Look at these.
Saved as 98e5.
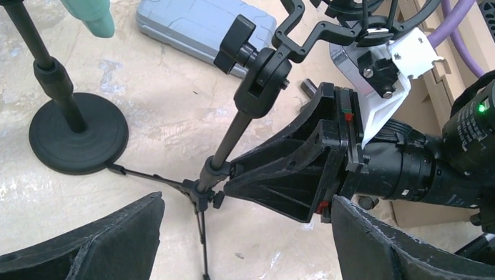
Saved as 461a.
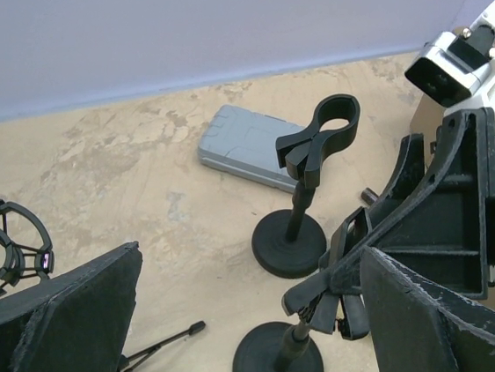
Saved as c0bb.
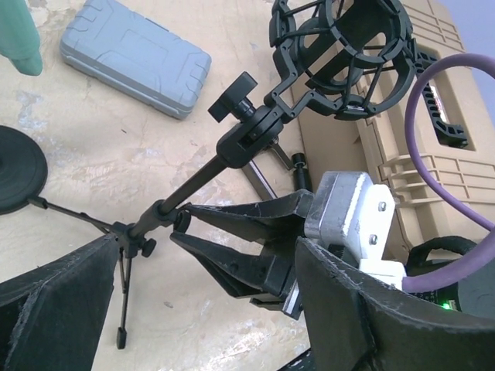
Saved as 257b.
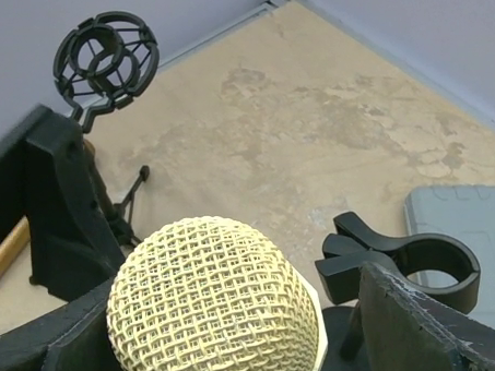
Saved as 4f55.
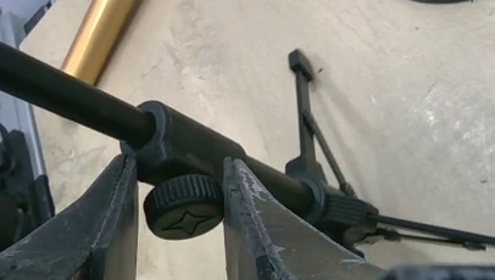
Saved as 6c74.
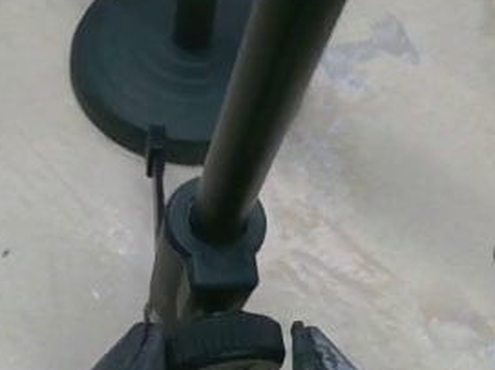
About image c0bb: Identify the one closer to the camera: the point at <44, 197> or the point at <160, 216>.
the point at <160, 216>
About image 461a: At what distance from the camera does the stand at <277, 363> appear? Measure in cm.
42.8 cm
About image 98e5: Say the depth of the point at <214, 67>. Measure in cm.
50.1 cm
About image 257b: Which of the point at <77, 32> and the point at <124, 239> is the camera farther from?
the point at <124, 239>
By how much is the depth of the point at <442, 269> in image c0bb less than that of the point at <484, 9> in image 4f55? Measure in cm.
12.2 cm
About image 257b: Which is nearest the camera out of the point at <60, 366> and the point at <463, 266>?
the point at <60, 366>
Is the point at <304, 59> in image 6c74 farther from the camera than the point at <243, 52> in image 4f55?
no
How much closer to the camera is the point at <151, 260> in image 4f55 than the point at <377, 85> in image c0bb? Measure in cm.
10.7 cm
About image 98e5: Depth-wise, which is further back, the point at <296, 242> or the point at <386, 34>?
the point at <296, 242>
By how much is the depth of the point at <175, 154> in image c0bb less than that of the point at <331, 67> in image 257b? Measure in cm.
25.1 cm
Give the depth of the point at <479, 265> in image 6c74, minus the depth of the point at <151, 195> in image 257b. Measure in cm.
-26.7 cm
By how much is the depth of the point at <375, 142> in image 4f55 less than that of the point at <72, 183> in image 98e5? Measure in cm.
9.6 cm
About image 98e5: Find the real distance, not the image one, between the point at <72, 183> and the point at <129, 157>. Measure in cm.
7.2 cm
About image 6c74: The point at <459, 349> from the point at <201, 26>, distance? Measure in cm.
17.5 cm
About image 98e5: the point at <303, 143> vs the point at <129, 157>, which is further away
the point at <129, 157>
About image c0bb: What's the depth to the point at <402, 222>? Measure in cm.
39.3 cm
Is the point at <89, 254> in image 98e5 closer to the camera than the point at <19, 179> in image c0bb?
yes
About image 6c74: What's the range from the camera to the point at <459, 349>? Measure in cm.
32.1 cm
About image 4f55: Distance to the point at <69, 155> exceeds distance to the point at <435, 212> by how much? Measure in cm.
18.2 cm
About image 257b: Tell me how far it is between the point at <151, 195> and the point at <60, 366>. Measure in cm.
54.3 cm
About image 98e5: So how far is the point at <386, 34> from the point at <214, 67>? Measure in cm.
37.5 cm
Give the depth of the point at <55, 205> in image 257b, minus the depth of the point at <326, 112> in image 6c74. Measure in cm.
-18.7 cm
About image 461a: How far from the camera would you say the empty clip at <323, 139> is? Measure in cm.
36.1 cm
